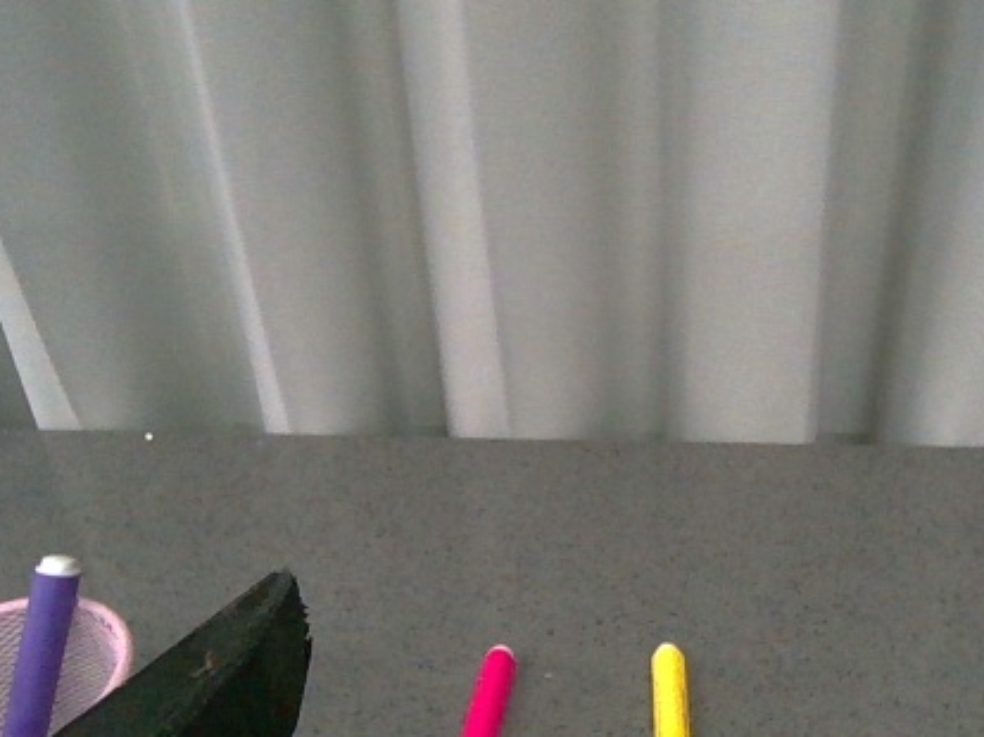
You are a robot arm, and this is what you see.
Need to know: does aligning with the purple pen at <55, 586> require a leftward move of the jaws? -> yes
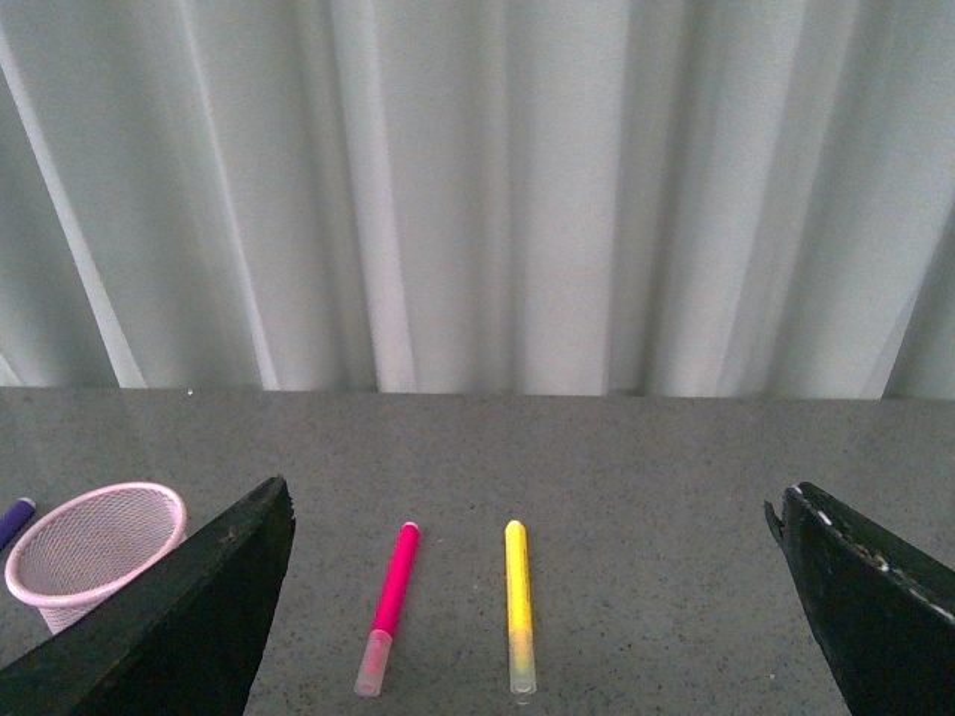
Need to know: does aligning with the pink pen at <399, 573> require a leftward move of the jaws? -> yes
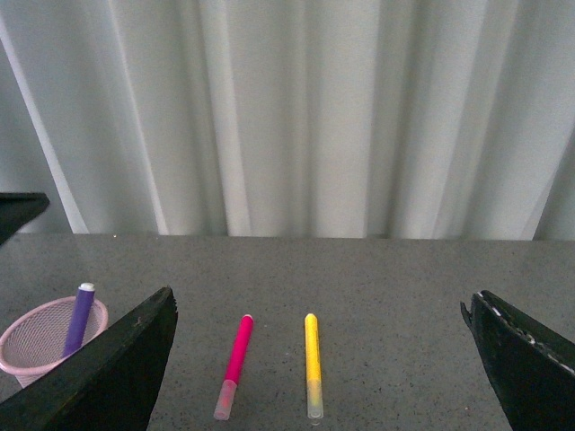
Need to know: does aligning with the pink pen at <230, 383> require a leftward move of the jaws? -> yes
